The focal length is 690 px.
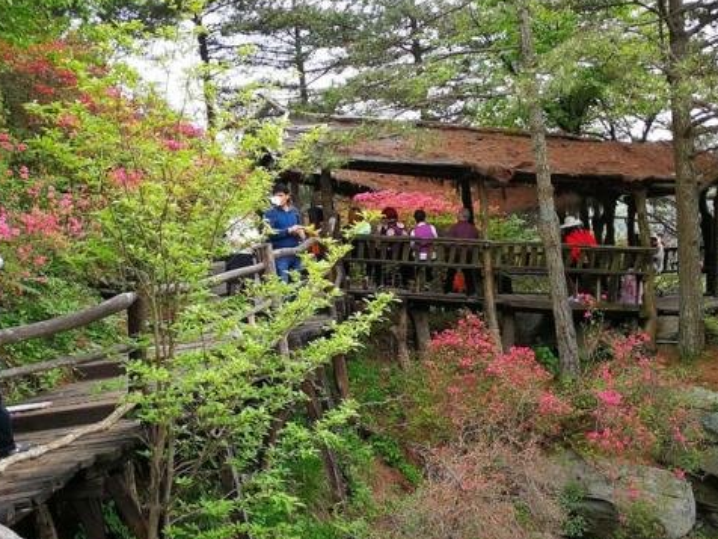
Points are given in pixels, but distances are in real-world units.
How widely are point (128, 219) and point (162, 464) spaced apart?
6.92ft

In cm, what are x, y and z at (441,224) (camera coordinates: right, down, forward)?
(236, -131, 1972)

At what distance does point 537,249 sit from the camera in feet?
45.5

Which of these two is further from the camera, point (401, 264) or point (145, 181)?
point (401, 264)

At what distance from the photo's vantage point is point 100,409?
620 centimetres

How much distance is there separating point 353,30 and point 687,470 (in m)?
15.4

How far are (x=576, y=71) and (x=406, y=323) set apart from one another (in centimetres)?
549

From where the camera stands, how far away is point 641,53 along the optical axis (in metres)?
11.2

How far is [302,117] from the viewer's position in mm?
15409

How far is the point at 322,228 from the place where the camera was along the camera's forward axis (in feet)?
40.7

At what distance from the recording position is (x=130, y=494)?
227 inches

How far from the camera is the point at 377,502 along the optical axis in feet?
31.3

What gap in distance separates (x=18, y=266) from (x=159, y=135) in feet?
17.7

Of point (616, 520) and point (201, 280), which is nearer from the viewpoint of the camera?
point (201, 280)

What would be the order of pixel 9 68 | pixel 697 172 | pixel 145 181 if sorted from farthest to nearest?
pixel 697 172, pixel 9 68, pixel 145 181

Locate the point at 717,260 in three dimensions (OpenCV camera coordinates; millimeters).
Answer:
(9633, -261, 18484)

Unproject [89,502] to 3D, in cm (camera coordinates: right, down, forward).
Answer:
(-222, 191, 587)

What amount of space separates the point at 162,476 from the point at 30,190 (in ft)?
23.6

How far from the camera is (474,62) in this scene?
17.2m

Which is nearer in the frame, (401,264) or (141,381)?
(141,381)

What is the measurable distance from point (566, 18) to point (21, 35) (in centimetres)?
1380

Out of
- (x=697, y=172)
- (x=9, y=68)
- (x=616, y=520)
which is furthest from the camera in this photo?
(x=697, y=172)

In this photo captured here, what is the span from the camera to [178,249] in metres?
4.73
